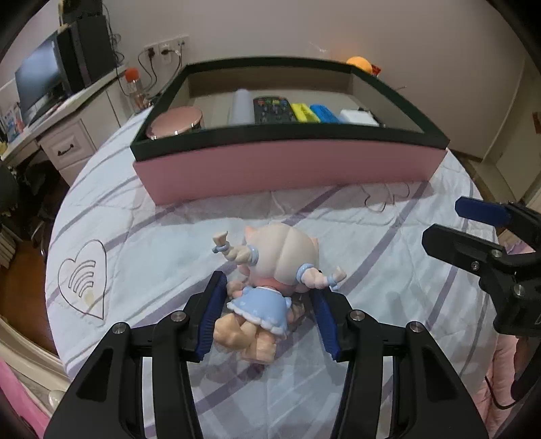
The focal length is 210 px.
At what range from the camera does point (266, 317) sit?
8.6 cm

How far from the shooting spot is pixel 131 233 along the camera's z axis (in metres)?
0.14

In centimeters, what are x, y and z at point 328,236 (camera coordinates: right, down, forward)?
(4.4, 1.0, 14.2)

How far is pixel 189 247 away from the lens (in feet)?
0.44

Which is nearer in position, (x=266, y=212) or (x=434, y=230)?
(x=434, y=230)

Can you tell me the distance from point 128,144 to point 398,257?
30.7 cm

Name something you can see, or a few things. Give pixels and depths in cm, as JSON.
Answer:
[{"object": "round pink tin", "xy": [175, 123], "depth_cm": 12.9}, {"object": "pink box", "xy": [290, 166], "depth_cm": 14.7}, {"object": "small doll", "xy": [270, 281], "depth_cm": 10.0}]

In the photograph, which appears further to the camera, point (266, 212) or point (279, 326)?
point (266, 212)

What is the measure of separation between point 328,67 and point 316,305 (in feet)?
1.17

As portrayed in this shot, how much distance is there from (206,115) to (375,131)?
0.652 ft

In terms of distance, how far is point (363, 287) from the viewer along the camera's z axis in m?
0.12

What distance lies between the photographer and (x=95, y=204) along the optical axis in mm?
152

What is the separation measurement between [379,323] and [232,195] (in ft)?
0.43

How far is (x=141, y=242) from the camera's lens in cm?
13.3

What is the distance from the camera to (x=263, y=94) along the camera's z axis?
0.27 m

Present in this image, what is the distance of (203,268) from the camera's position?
0.413 feet

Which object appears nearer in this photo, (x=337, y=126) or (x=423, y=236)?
(x=423, y=236)

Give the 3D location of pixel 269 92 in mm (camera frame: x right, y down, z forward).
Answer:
(6, -201, 277)
